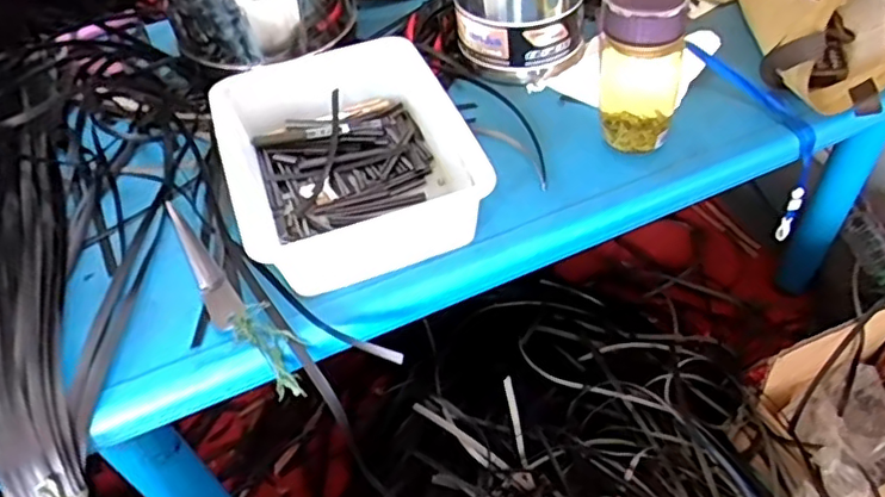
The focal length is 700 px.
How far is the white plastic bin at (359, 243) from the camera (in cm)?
66.6
